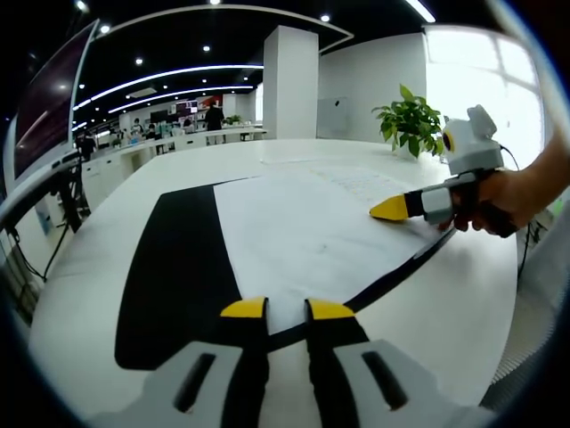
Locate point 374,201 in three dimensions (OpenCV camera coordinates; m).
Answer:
(0.127, -0.017, 0.251)

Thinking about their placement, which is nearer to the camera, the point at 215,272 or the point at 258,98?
the point at 215,272

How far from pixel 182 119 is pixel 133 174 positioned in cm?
447.4

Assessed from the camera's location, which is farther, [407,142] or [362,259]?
[407,142]

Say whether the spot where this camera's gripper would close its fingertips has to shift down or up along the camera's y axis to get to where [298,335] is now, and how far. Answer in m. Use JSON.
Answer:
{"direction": "down", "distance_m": 0.018}

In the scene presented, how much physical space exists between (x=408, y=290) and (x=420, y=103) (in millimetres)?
964

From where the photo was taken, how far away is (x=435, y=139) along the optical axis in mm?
662

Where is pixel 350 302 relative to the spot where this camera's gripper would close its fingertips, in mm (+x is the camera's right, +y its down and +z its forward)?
(43, 7, 6)

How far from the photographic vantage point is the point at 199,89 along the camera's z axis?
16.054 feet

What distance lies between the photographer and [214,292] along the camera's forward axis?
0.13 metres

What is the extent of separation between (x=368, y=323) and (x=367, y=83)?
3.37 meters

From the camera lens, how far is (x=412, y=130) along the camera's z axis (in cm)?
64.9

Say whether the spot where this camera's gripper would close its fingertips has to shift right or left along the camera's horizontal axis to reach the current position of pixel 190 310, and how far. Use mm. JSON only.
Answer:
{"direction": "left", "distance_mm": 74}

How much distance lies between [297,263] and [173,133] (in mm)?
3443

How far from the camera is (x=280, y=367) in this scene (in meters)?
0.08

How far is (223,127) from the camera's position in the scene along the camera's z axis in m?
4.12

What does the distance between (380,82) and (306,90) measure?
1209mm

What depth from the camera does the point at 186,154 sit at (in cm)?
71.6

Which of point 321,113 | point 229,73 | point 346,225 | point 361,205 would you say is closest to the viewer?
point 346,225

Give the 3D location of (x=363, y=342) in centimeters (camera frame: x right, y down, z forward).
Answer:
(3.2, 5.4, 6.0)

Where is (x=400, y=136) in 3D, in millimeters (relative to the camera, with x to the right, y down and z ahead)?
(519, -354, 694)

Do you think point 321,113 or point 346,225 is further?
point 321,113

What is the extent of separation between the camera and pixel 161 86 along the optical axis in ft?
13.11

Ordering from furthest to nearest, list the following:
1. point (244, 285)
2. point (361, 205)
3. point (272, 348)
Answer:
point (361, 205) → point (244, 285) → point (272, 348)

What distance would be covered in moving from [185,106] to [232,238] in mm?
5178

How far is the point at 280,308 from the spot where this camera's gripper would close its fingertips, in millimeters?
10

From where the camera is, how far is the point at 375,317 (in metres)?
0.11
